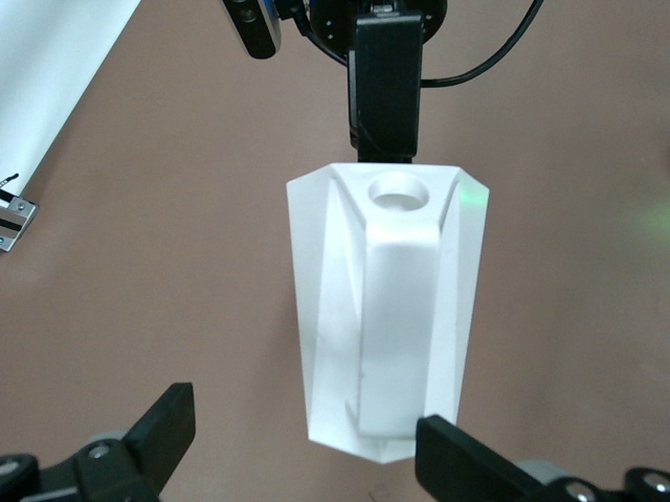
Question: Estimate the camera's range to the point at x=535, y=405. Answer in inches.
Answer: 22.2 inches

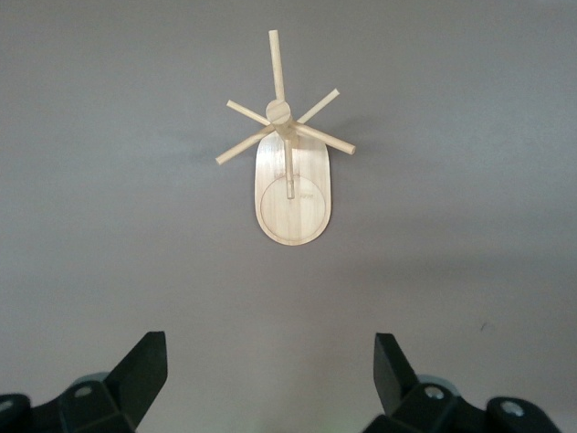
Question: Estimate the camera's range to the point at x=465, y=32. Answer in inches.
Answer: 23.9 inches

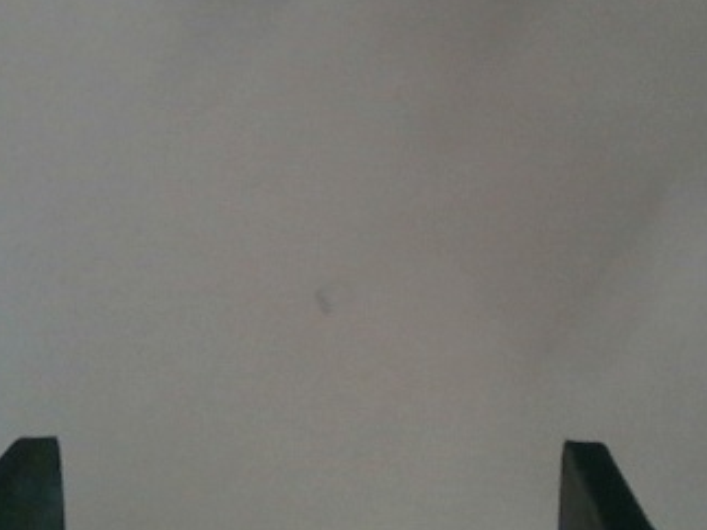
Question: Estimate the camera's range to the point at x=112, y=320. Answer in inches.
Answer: 23.3 inches

